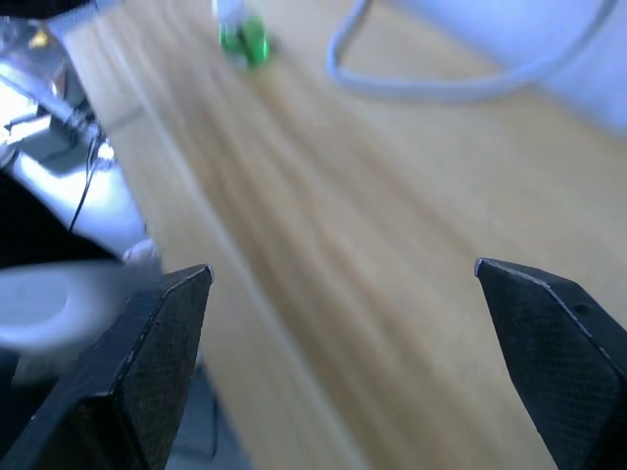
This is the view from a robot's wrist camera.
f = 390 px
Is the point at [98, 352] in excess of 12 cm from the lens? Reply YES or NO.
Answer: NO
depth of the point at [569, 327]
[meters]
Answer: 0.068 m
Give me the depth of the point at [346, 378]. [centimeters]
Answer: 19.4 cm
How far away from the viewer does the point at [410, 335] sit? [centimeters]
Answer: 19.6 cm
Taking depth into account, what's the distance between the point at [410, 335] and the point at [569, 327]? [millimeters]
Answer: 132 mm
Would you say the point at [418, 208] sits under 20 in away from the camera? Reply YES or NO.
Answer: YES
